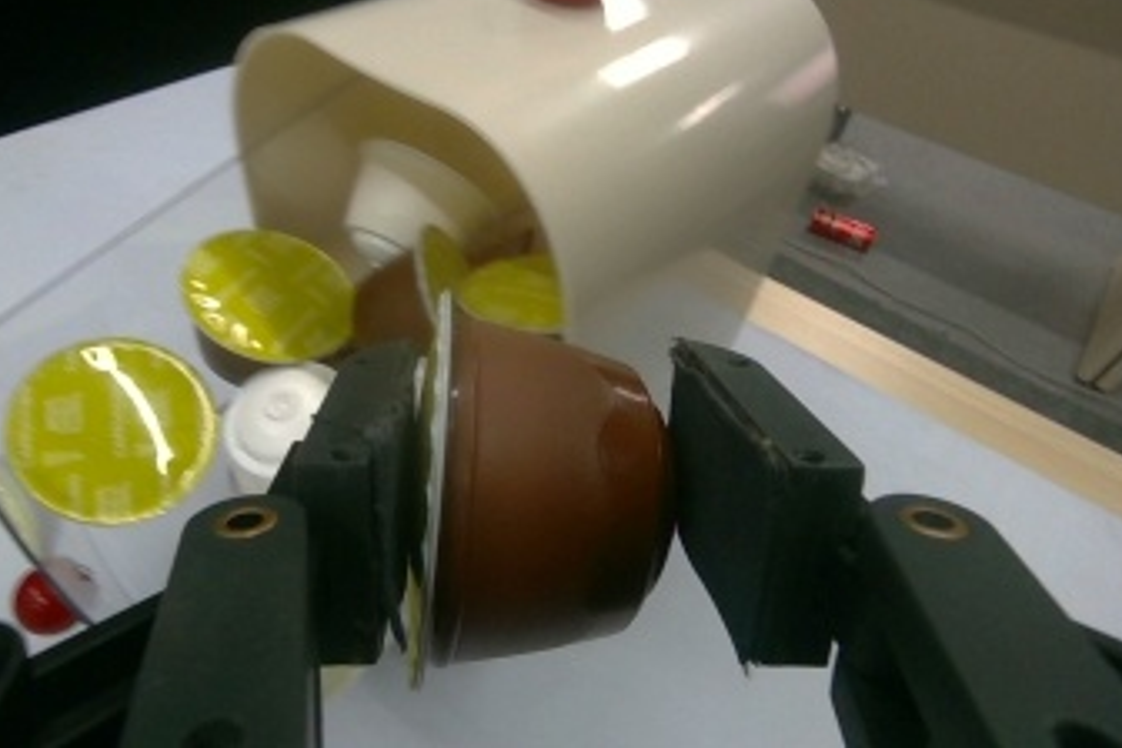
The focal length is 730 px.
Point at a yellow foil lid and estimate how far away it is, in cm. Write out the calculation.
Location: (111, 419)
Opposite edges: (8, 430), (215, 430)
Apparent size = 215 - 8 = 207 px
Physical size ≈ 5.0 cm
Distance = focal length * physical size / apparent size = 730 * 5.0 / 207 = 17.6 cm
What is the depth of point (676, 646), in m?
0.29
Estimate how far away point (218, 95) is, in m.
0.57
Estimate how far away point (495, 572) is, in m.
0.08
